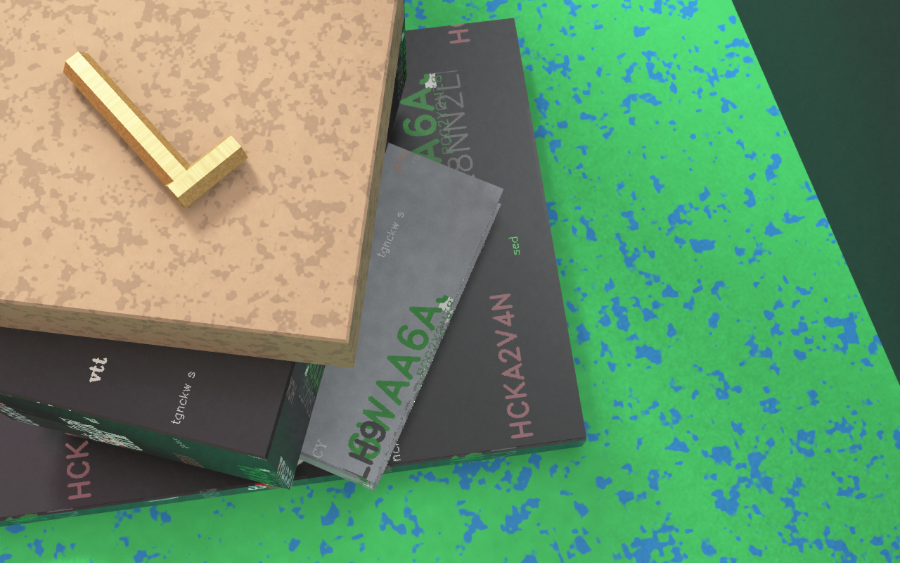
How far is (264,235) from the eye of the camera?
0.355 meters

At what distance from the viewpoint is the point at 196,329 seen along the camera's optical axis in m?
0.353

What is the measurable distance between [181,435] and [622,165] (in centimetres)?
21.9

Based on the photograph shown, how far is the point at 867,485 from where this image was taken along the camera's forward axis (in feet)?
1.544

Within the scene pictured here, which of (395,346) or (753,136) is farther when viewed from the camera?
(753,136)

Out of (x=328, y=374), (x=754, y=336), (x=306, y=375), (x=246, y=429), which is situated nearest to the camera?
(x=246, y=429)

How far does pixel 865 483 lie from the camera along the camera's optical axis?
471 mm

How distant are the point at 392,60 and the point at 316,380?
0.377ft

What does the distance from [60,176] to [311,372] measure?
105 millimetres

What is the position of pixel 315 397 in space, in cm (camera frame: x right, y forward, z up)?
(-4.7, 44.0, -4.0)

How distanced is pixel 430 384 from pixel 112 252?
5.81 inches

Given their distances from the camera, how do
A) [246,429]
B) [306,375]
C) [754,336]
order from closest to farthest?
[246,429] → [306,375] → [754,336]

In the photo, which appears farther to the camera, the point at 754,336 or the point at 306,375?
the point at 754,336

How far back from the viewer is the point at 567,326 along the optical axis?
47.0cm

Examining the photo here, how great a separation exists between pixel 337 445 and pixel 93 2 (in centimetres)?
16.7

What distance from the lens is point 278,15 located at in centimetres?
37.5

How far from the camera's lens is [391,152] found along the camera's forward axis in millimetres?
470

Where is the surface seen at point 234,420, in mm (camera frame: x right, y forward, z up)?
(-63, 373, -41)

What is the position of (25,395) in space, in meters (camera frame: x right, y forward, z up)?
(-0.125, 0.374, -0.033)

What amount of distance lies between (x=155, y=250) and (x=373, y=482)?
0.126 meters

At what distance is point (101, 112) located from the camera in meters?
0.360

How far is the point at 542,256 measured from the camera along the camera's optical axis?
478mm

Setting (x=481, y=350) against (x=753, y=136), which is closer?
(x=481, y=350)
